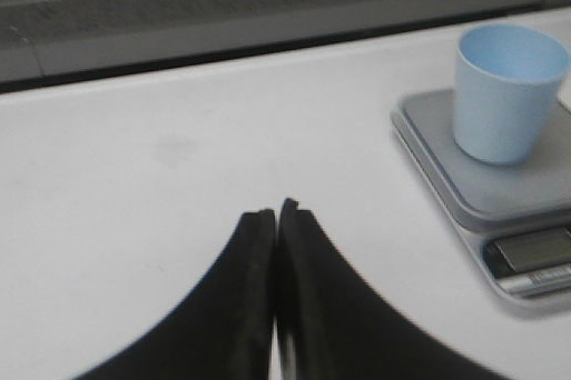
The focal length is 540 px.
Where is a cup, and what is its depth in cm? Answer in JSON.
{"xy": [509, 91], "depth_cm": 36.4}
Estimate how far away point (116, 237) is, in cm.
41.7
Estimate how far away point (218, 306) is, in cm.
8.0
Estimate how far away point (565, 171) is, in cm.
41.2
